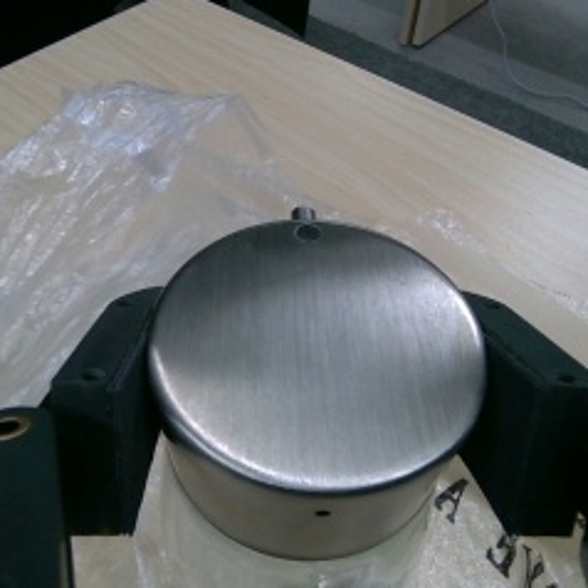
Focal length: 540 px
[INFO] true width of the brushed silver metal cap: 1.7 inches
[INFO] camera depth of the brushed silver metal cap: 2.9 inches
